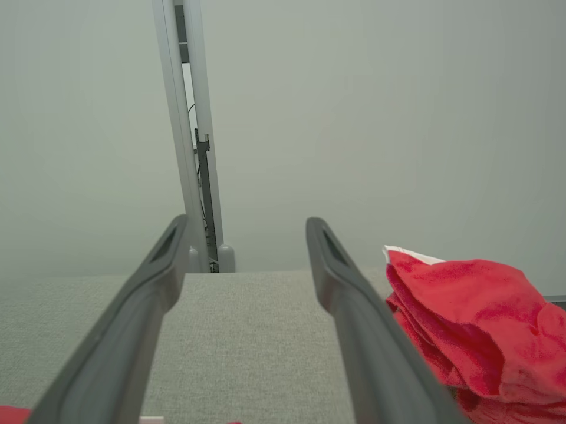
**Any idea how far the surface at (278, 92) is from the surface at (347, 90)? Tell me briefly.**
Just about 5.2 inches.

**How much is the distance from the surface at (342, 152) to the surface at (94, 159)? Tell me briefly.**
Estimated: 20.6 inches.

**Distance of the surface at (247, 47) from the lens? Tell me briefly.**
Looks like 20.6 inches.

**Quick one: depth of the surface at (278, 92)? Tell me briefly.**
Roughly 21.9 inches.

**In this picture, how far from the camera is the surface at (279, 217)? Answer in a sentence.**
I'd estimate 25.9 inches.

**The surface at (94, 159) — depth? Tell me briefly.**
Close to 22.4 inches.

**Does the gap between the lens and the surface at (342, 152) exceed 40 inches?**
no

